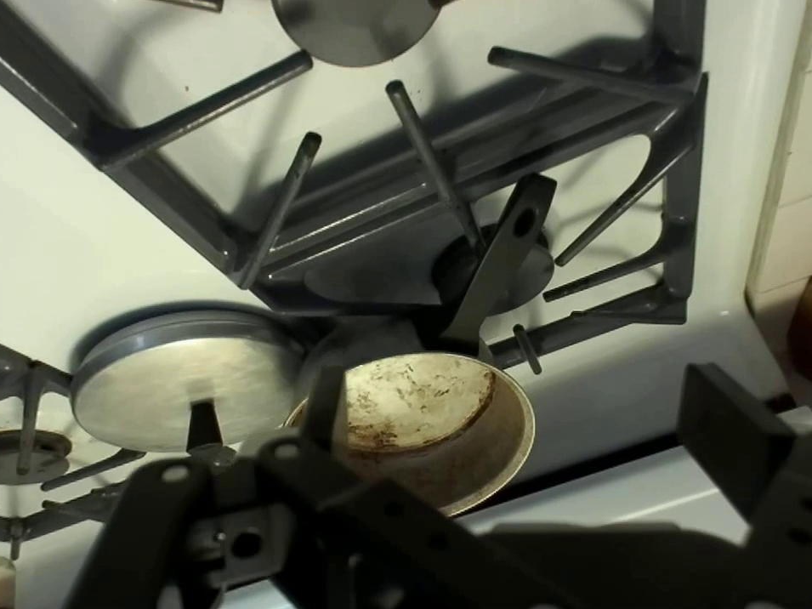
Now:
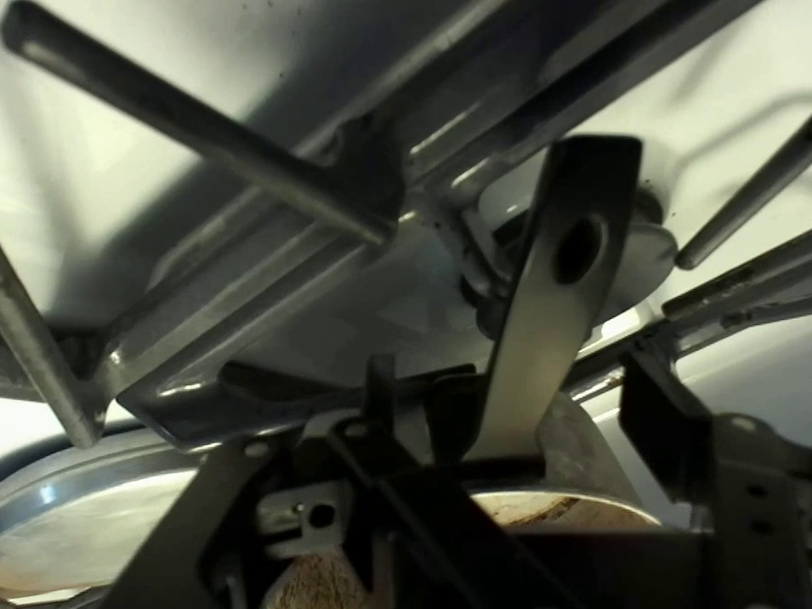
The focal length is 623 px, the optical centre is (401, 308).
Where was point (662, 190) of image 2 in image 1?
[550, 235]
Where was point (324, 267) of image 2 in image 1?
[396, 218]
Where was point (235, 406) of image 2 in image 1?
[308, 297]
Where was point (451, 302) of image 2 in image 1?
[424, 278]
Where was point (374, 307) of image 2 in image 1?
[382, 268]
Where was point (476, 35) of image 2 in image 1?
[496, 128]
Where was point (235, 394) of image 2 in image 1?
[307, 291]
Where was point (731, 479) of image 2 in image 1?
on the gripper
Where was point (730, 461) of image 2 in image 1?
on the gripper
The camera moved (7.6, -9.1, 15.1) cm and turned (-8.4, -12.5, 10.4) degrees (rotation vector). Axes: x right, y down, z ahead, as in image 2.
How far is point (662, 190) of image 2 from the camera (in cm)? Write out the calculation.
Same point in image 1: (550, 235)
Lens distortion: small
Without the rotation = (550, 235) rotated by (8.4, 12.5, -10.4) degrees = (685, 88)
Shift in y = 88 − 190 = -102 px
Pixels from centre = 88 − 308 = -220 px
Depth = (focal length × move down − pixels from centre × move ahead) ÷ shift = (623 × (-9.1) − (-220) × 15.1) ÷ (-102) = (-5669.3 − (-3322)) ÷ (-102) = -2347.3 ÷ (-102) = 23.0 cm
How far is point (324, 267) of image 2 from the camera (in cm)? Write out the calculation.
Same point in image 1: (396, 218)
Lens distortion: small
Without the rotation = (396, 218) rotated by (8.4, 12.5, -10.4) degrees = (510, 109)
Shift in x = 510 − 324 = 186 px
Pixels from centre = 510 − 401 = 109 px
Depth = (focal length × move right − pixels from centre × move ahead) ÷ shift = (623 × 7.6 − 109 × 15.1) ÷ 186 = (4734.8 − 1645.9) ÷ 186 = 3088.9 ÷ 186 = 16.6 cm
